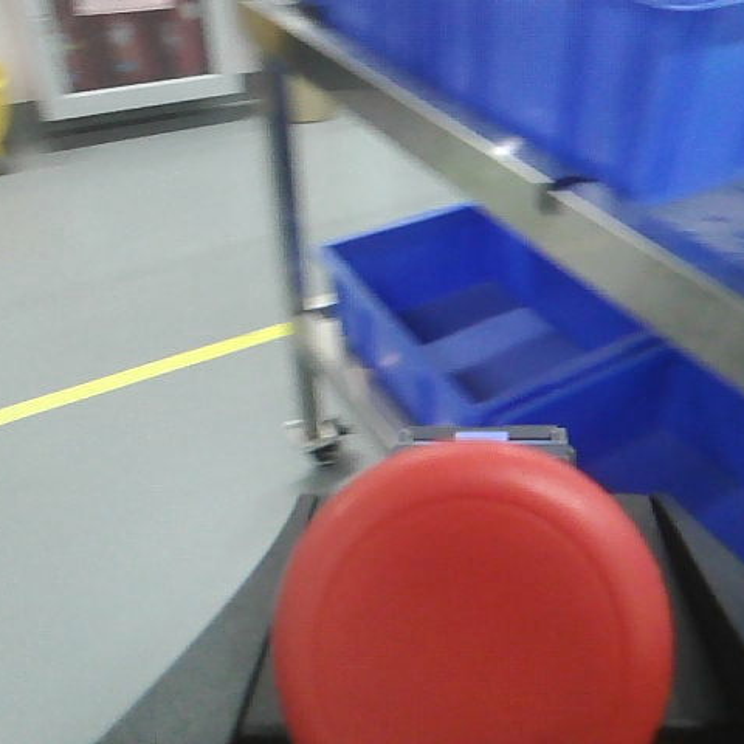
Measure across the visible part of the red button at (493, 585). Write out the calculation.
Physical size ≈ 4.0 cm
Opposite edges: (282, 585), (664, 585)
Size in the image = 664 - 282 = 382 px
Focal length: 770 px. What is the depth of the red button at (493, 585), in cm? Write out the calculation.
Distance = focal length · physical size / size in the image = 770 · 4.0 / 382 = 8.1 cm
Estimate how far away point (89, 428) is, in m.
1.667
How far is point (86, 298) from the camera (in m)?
2.083
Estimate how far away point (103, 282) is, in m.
2.153
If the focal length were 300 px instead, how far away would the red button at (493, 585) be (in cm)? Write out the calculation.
Distance = focal length · physical size / size in the image = 300 · 4.0 / 382 = 3.1 cm
